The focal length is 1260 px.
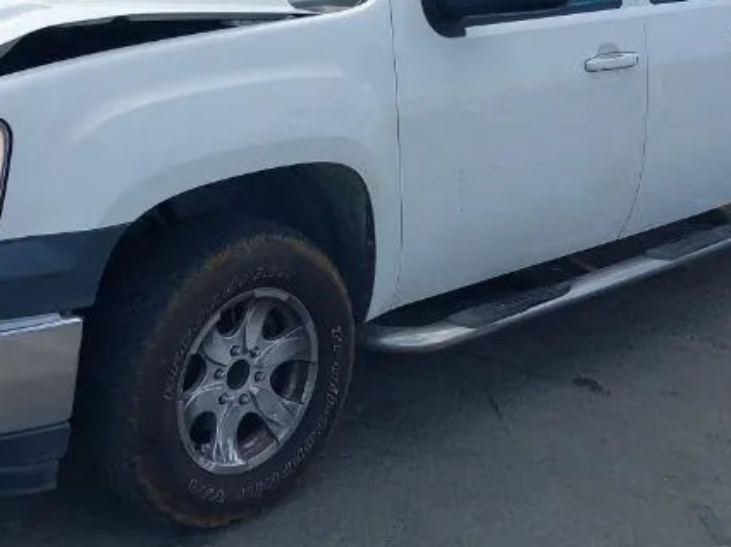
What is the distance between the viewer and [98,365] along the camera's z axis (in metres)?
3.10

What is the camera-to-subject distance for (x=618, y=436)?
4.27m

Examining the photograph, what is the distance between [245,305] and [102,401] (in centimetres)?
48

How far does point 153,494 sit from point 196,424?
257mm

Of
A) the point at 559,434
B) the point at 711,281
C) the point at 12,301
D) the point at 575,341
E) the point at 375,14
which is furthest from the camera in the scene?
the point at 711,281

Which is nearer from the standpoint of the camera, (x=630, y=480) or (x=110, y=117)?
(x=110, y=117)

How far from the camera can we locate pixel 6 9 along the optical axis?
118 inches

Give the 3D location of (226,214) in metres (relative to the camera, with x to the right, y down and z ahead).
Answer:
(-0.37, -0.16, 3.35)

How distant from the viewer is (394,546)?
348cm

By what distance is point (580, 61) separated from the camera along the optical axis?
13.9 ft

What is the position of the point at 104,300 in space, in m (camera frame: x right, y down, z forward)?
(-0.65, 0.07, 3.13)

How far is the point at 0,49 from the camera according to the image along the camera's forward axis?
2.83m

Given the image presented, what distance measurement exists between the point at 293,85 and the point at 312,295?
1.90 feet

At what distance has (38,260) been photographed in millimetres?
2847

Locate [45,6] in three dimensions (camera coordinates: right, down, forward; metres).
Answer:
(-0.79, -0.66, 3.02)

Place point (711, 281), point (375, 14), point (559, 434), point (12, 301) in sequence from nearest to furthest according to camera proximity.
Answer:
point (12, 301), point (375, 14), point (559, 434), point (711, 281)

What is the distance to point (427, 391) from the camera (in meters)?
4.54

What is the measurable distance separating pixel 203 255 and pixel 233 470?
63 cm

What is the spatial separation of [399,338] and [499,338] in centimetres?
130

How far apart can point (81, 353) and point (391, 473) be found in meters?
1.18

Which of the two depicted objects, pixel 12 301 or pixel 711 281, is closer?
pixel 12 301

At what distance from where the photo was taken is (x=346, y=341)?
3627mm

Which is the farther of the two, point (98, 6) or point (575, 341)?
point (575, 341)
